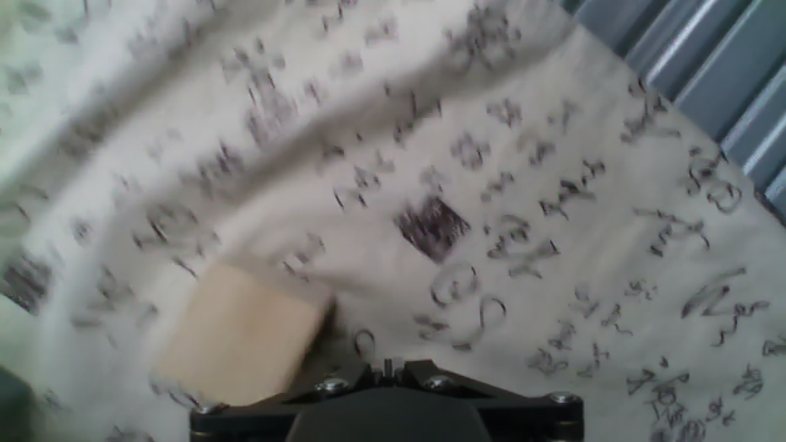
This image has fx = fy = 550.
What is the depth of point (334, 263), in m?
0.314
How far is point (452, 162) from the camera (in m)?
0.318
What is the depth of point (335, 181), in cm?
31.4
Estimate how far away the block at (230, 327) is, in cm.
25.4
